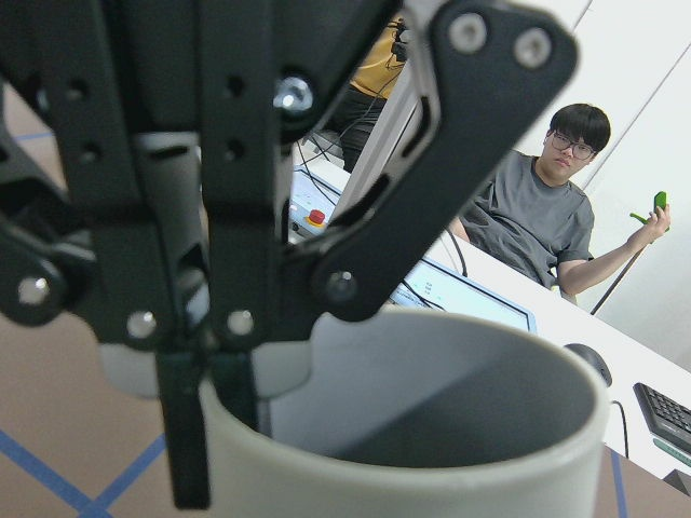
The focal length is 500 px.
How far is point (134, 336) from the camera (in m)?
0.099
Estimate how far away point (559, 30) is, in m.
0.076
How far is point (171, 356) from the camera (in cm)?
10.3
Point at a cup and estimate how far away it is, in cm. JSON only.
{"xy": [425, 414], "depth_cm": 16.6}
